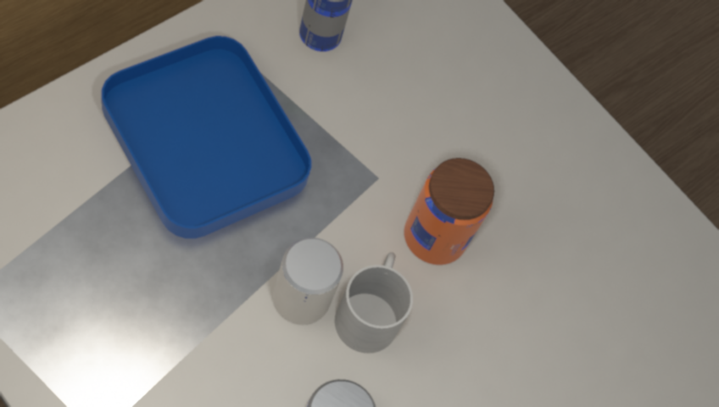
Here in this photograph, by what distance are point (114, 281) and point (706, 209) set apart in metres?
1.729

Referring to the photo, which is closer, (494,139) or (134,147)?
(134,147)

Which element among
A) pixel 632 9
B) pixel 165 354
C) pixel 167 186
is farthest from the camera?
pixel 632 9

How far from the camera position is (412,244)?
1.511 meters

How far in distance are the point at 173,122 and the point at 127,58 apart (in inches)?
4.69

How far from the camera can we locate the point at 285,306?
4.675ft

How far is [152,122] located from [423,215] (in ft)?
1.281

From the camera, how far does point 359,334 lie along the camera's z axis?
140.9 centimetres

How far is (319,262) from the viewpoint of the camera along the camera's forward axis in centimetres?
138.0

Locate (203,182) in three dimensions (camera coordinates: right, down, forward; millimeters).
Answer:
(-204, -27, 1519)

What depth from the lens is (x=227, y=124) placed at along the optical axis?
5.132 ft

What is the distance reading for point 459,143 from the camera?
1619 millimetres

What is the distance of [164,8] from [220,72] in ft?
2.040

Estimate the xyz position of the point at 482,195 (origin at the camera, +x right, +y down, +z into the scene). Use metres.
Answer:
(0.151, -0.010, 1.414)

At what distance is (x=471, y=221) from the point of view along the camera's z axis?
1.416 m

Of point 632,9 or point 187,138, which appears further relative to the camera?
point 632,9

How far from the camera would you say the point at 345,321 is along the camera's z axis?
141.5cm
